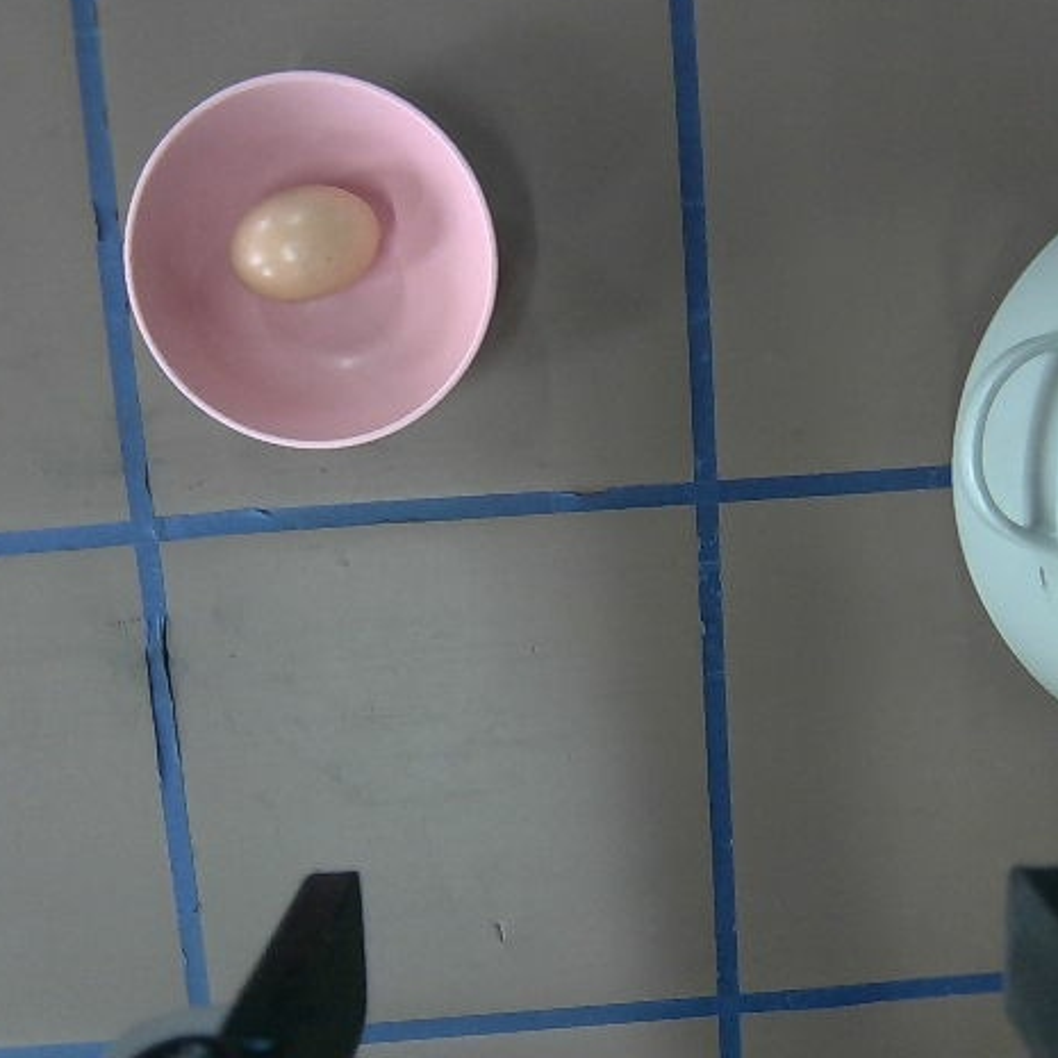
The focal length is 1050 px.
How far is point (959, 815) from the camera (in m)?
0.477
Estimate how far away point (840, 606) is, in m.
0.463
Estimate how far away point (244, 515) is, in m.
0.450
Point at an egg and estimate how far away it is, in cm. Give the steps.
Position in the image: (308, 240)
Opposite edges: (233, 257), (380, 227)
Size in the image = √((380 − 233)² + (257 − 227)²) = 150 px
True size ≈ 5.8 cm
Distance from the camera = focal length × true size / size in the image = 1050 × 5.8 / 150 = 40.6 cm
